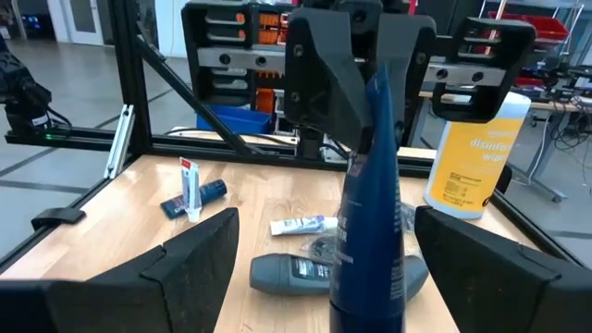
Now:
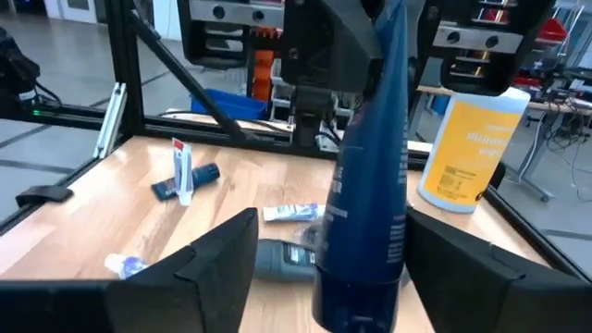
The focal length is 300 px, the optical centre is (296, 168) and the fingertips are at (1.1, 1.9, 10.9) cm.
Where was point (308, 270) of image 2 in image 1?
[317, 283]
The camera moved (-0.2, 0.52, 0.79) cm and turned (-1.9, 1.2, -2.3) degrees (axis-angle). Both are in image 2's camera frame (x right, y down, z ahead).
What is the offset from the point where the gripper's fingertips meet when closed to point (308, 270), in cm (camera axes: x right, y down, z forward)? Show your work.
Match in image 1: (317, 283)
Lens distortion: small
Corrected for the turn = (317, 283) rotated by (1.9, -1.2, 2.3) degrees = (306, 272)
Disparity in x = 306 - 308 = -2 px, too small to triangulate
Estimated depth: about 33.2 cm
Right of the camera = (x - centre x) * depth / focal length = (308 - 296) * 33.2 / 300 = 1.3 cm
Down from the camera = (y - centre y) * depth / focal length = (270 - 168) * 33.2 / 300 = 11.3 cm
From the fingertips = (right, down, depth) - fingertips = (1.3, 11.3, 33.2) - (1.1, 1.9, 10.9) = (0.2, 9.4, 22.3) cm
Between the fingers? no
